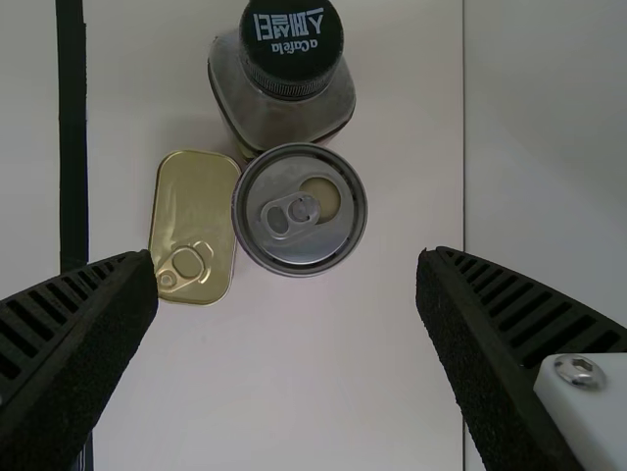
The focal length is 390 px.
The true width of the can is 5 centimeters.
